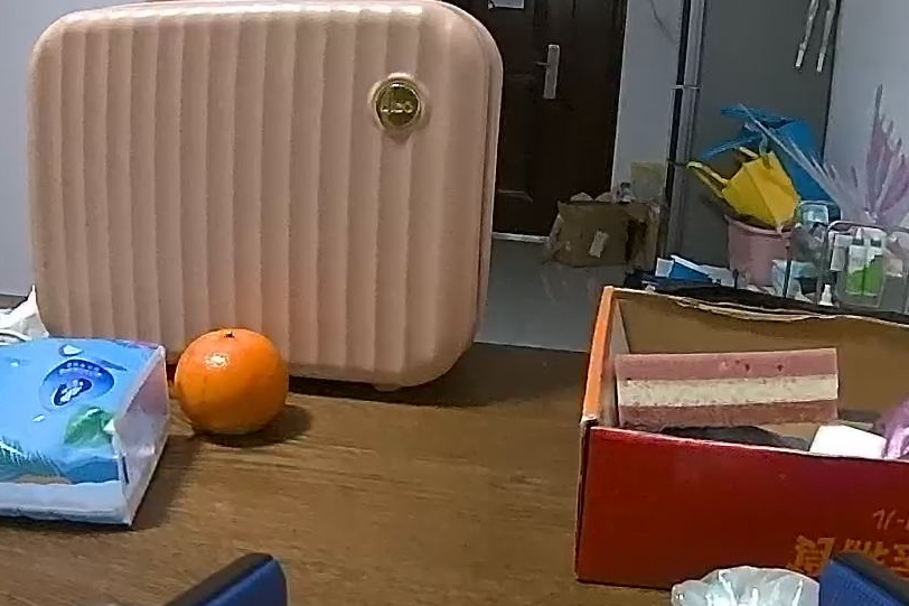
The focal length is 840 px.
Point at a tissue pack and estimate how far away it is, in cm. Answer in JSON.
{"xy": [46, 427], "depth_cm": 31.6}
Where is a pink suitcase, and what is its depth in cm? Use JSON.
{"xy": [264, 154], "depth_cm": 45.4}
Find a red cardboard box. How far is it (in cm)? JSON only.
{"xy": [668, 507], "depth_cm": 32.1}
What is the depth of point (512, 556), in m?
0.355
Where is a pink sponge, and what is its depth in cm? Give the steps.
Location: (780, 387)
Edge pixels: (616, 392), (838, 386)
Size in pixels = √((838 − 616)² + (392 − 386)²) = 222 px
Physical size ≈ 9.9 cm
Depth = focal length × physical size / size in pixels = 840 × 9.9 / 222 = 37.5 cm
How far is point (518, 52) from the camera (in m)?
4.593
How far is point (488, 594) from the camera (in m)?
0.328
